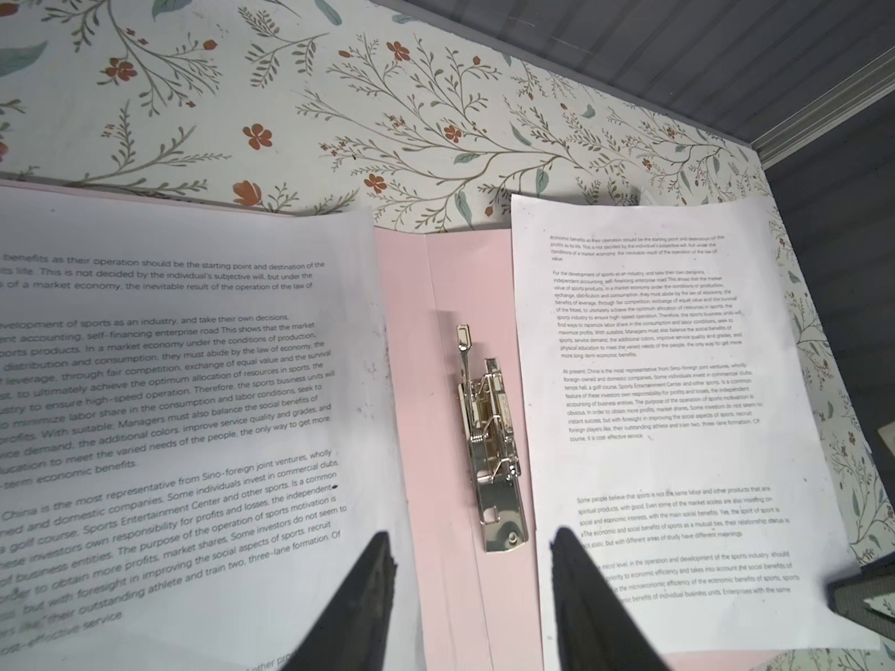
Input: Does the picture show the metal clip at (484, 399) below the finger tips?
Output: no
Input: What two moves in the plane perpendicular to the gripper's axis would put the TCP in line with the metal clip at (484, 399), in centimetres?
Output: 1.1 right; 5.8 down
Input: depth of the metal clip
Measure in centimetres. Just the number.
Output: 24.7
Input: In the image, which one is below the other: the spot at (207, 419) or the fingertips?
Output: the fingertips
